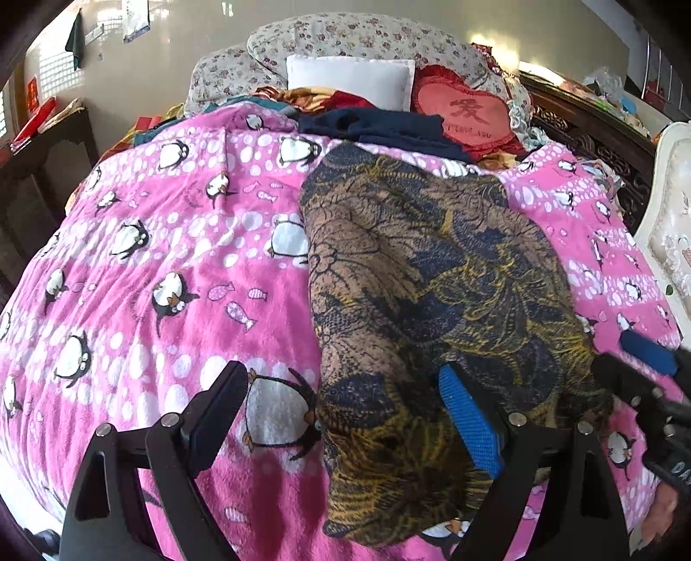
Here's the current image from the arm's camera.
Between the small patterned garment at <432, 311> and the pink penguin blanket at <142, 259>, the nearer to the camera turns out to be the small patterned garment.
Taking depth into account, the white pillow at <350, 77> and the dark blue cloth at <380, 124> are 41.7 centimeters apart.
The scene depth at the white pillow at <350, 77> is 59.4 centimeters.
The depth of the dark blue cloth at <380, 124> is 37.2 centimeters.
The surface at <404, 117> and the red heart cushion at <466, 116> are 42.8 centimeters apart.
The z-distance from the camera to the red heart cushion at <466, 116> is 62.5 centimeters.
The surface at <491, 372> and the surface at <163, 312> differ in depth, and the closer of them is the surface at <491, 372>.
For the surface at <269, 200> versus the surface at <404, 117>, the deeper object is the surface at <404, 117>.
